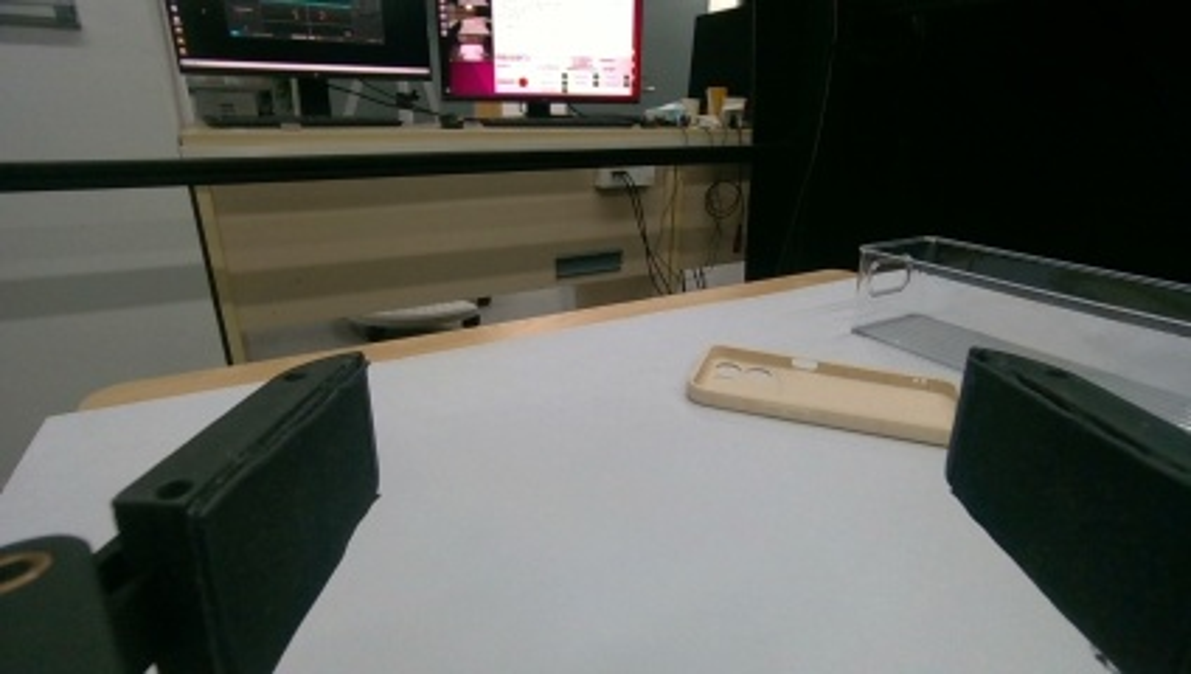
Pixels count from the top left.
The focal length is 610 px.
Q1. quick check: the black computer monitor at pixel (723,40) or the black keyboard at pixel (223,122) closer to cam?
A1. The black keyboard.

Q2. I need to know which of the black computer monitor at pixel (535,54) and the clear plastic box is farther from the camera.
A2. The black computer monitor.

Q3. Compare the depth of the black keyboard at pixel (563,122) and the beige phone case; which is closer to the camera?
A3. The beige phone case.

